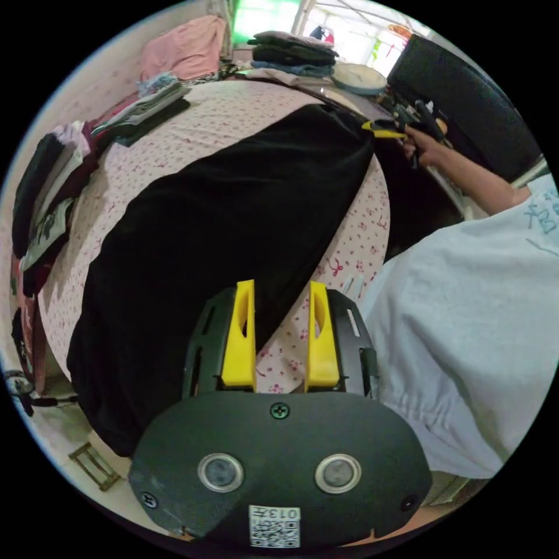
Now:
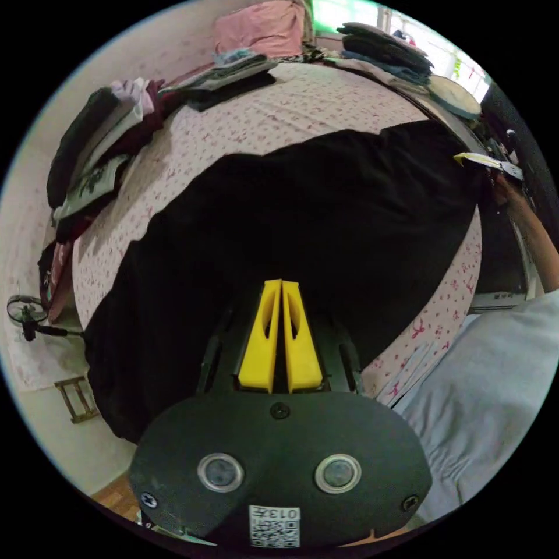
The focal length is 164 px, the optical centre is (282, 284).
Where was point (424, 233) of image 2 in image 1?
[315, 193]
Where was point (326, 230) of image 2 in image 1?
[231, 213]
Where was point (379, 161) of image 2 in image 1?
[269, 152]
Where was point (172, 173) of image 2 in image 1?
[112, 205]
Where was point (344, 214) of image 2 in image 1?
[243, 198]
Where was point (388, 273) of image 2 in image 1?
[287, 230]
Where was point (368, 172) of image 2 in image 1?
[260, 163]
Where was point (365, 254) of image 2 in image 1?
[265, 221]
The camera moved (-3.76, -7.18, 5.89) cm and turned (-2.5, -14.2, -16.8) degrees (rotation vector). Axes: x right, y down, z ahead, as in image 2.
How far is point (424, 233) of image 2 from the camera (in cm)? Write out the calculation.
In image 1: (315, 193)
Lens distortion: too large to triangulate
Depth by eye: about 18.3 cm
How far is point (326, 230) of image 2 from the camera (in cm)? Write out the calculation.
In image 1: (231, 213)
Lens distortion: too large to triangulate
Depth by eye: about 19.4 cm
